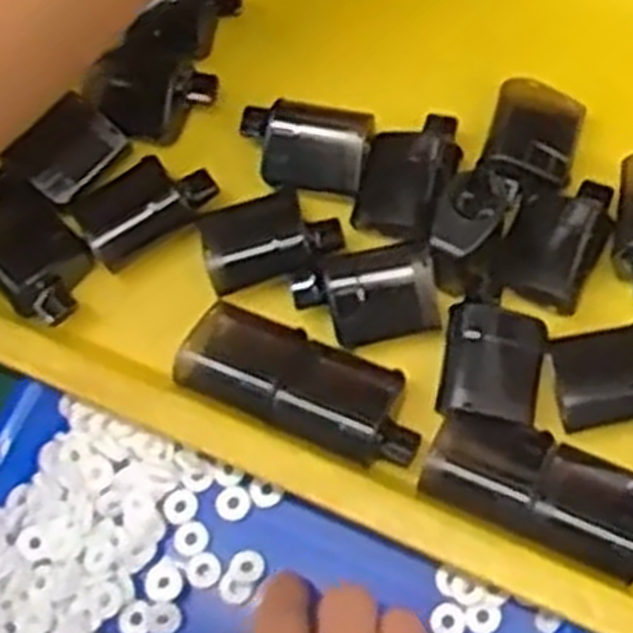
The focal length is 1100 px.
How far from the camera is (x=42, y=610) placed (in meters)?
0.448

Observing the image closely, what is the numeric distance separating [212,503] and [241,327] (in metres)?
0.073

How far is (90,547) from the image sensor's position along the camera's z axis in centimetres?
45.0

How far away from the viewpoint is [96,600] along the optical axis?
44.4 cm

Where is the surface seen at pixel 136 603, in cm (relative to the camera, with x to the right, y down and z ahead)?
(-6.9, 11.1, 44.8)

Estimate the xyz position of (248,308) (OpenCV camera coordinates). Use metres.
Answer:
(-0.027, -0.004, 0.445)

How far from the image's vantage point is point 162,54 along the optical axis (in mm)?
499

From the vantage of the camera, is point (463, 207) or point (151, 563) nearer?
point (463, 207)

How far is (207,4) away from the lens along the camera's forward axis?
49.4 cm

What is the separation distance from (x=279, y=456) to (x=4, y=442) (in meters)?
0.121

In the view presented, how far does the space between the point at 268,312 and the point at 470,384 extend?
8.8 cm

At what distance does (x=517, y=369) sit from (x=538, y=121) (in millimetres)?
114

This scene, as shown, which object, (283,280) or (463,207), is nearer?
(463,207)

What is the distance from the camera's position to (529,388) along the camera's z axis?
0.409 metres

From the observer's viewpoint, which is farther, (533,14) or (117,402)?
(533,14)

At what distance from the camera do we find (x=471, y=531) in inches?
14.99

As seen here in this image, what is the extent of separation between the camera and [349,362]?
43.2 cm

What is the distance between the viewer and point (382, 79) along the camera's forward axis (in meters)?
0.481

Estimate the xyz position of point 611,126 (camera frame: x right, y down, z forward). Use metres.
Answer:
(0.126, -0.081, 0.457)

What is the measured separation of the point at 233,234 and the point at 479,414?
0.131m

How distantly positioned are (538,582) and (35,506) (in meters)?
0.205
